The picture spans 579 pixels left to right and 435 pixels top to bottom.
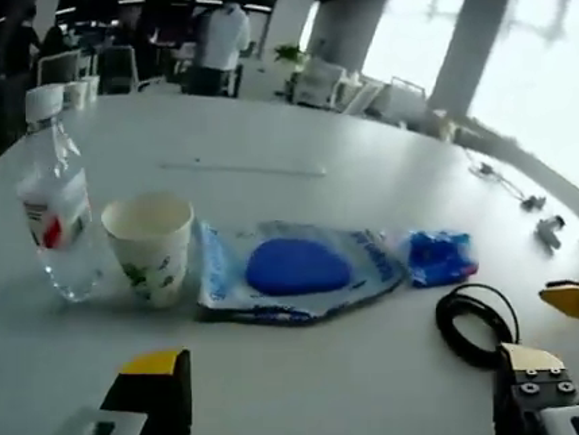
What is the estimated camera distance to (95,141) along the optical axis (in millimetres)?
483

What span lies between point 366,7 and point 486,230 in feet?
16.475

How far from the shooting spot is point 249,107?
88.8cm

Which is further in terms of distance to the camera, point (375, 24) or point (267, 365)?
point (375, 24)

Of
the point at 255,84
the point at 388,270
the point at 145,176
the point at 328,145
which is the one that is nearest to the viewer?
the point at 388,270

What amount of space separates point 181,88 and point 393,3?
3273 millimetres

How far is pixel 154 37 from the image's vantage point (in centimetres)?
232.6

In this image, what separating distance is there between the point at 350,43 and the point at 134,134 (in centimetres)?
497.4

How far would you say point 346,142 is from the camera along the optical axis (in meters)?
0.751

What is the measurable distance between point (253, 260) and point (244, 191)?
0.162 meters

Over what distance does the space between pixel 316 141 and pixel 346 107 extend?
116.1 centimetres

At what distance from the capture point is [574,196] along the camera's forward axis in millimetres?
1274

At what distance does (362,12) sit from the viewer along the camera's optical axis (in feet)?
13.000

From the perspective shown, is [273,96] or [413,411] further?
[273,96]

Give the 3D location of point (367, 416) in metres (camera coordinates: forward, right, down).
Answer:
(0.170, 0.053, 0.148)

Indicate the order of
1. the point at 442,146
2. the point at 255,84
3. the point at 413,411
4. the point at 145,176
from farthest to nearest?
the point at 255,84 → the point at 442,146 → the point at 145,176 → the point at 413,411

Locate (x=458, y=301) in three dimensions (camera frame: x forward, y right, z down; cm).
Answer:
(28.2, 19.4, 9.8)

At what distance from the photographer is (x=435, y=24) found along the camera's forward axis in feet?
8.433

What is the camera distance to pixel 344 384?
0.636ft

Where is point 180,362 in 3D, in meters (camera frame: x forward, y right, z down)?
(0.092, -0.043, 0.053)

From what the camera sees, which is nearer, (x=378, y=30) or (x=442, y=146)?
(x=442, y=146)

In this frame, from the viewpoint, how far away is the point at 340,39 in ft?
15.206

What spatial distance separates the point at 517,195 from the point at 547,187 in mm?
1256
